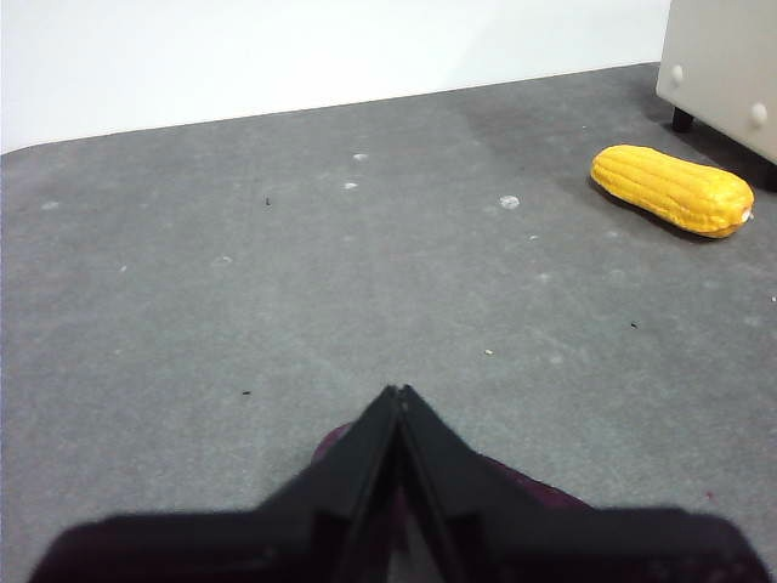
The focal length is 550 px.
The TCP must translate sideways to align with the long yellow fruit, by 197 mm to the right.
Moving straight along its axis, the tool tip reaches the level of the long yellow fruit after 254 mm.
